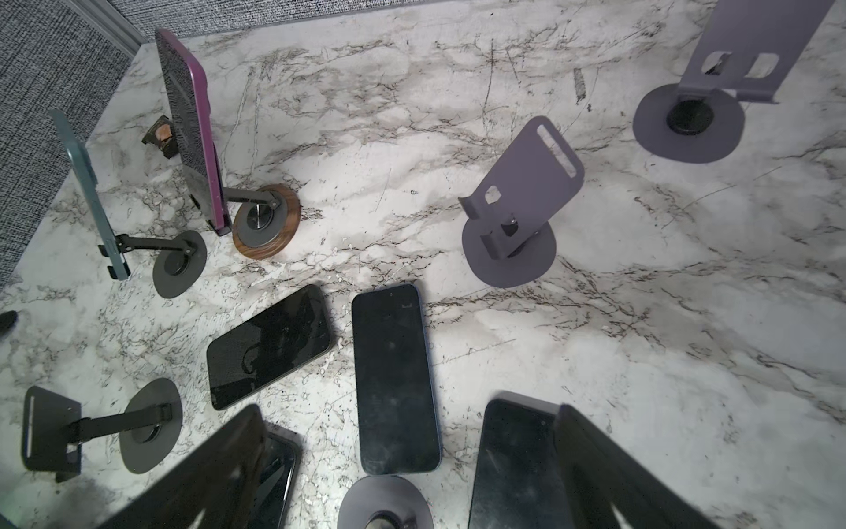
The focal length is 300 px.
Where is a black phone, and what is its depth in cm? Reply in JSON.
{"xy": [398, 419], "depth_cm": 25.6}
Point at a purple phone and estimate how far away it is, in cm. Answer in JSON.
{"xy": [186, 85], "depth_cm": 22.7}
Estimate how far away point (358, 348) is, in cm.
28.5
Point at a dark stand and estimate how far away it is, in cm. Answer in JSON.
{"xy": [142, 423], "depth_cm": 30.2}
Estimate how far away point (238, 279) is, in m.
0.362
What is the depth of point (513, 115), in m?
0.337
